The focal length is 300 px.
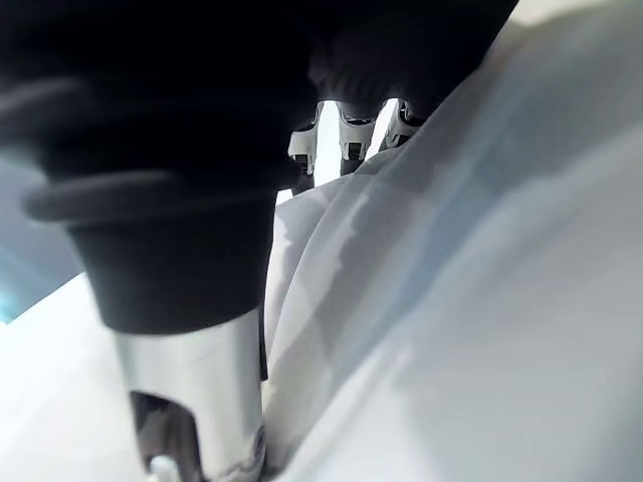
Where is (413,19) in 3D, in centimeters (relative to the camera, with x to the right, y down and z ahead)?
(2.0, -4.6, 6.0)

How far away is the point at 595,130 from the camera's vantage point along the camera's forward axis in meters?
0.066

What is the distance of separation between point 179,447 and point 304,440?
0.094 ft

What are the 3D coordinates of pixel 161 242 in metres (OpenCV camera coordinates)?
(-0.025, -0.002, 0.050)

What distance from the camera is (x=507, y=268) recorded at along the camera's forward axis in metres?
0.065

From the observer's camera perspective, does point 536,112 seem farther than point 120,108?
Yes

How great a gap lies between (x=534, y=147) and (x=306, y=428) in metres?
0.086

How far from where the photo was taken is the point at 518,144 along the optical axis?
2.83 inches

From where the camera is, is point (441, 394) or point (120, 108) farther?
point (441, 394)

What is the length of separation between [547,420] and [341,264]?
0.178 ft

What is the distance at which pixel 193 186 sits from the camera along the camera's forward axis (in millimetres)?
47

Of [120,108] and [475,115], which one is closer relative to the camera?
[120,108]

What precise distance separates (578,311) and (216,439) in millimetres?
78

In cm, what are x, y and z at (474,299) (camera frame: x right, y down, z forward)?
(3.5, 1.0, 6.6)

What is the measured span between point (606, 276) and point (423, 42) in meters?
0.061

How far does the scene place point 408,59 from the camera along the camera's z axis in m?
0.073

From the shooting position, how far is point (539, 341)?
0.186 ft

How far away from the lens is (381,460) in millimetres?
62

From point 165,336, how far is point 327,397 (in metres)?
0.040

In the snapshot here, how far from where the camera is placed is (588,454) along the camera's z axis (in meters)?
0.046

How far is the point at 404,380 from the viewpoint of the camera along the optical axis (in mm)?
65
